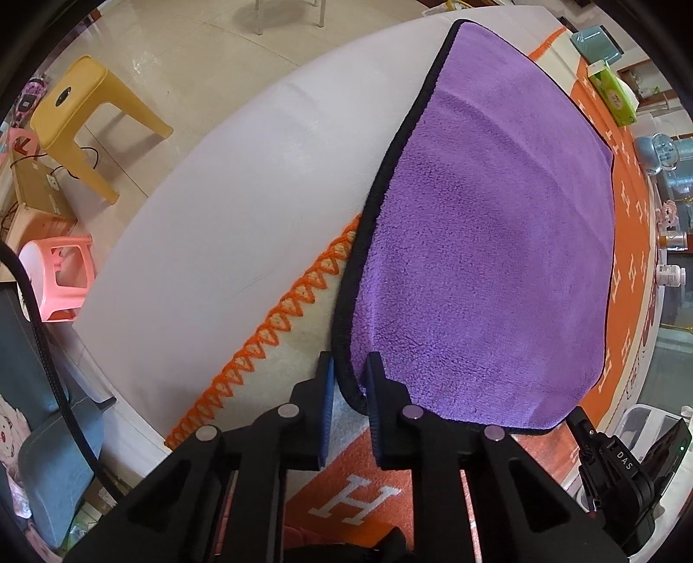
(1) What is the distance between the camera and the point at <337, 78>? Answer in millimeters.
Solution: 116 mm
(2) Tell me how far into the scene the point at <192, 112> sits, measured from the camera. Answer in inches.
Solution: 29.1 in
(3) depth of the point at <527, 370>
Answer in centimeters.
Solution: 15.3 cm
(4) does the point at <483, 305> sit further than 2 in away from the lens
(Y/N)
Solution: Y
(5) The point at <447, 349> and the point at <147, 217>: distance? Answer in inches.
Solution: 6.7 in
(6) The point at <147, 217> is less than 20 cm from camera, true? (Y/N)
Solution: Y
